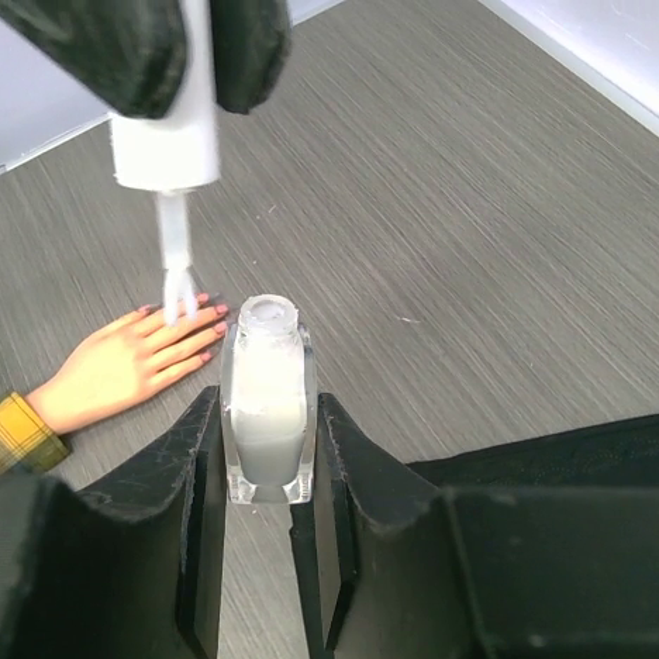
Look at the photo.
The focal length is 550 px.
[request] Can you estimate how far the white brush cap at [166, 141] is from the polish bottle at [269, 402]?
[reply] Approximately 57 mm.
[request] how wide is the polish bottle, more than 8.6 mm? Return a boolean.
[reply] True
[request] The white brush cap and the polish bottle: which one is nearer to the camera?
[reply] The white brush cap.
